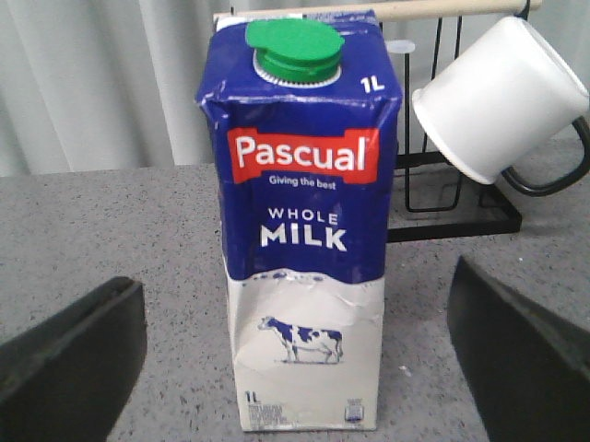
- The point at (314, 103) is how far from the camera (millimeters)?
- 155 mm.
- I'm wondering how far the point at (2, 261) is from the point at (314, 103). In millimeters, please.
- 364 mm.
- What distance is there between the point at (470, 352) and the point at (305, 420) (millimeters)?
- 170 mm.
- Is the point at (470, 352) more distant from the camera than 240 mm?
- No.
